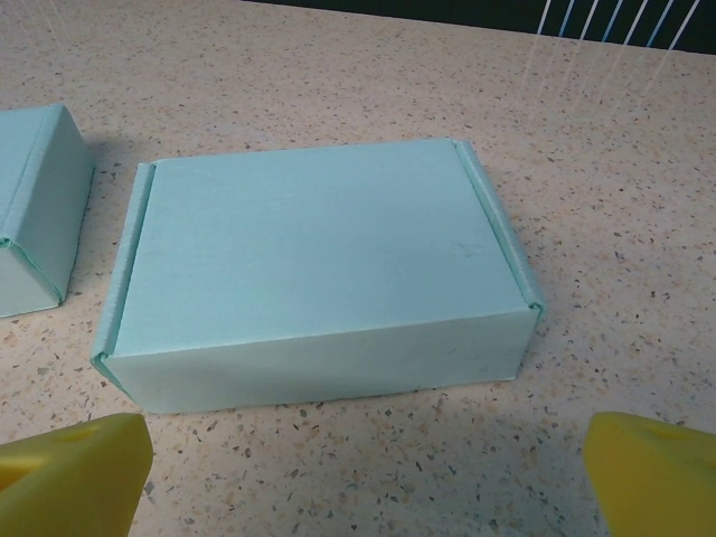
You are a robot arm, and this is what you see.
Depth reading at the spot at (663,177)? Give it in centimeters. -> approximately 26.5 centimetres
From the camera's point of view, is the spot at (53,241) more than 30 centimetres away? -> no
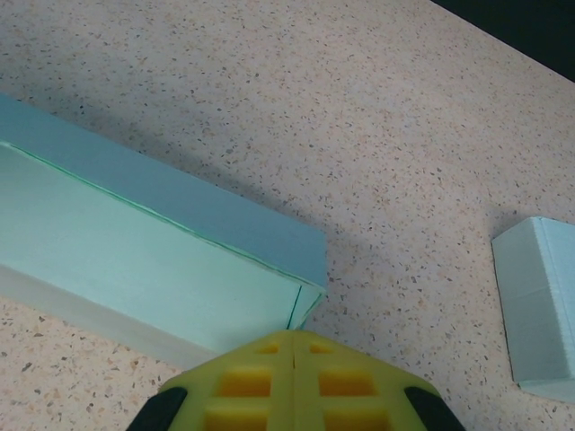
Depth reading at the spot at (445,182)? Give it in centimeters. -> approximately 28.5 centimetres
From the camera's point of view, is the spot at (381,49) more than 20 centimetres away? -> yes
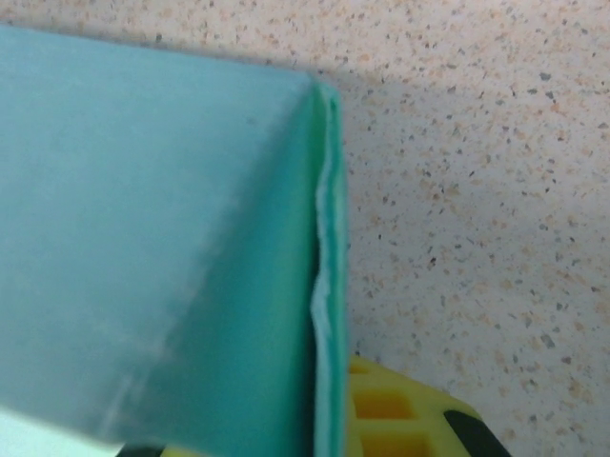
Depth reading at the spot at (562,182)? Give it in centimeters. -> approximately 13.8 centimetres
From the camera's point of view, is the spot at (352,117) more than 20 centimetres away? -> no
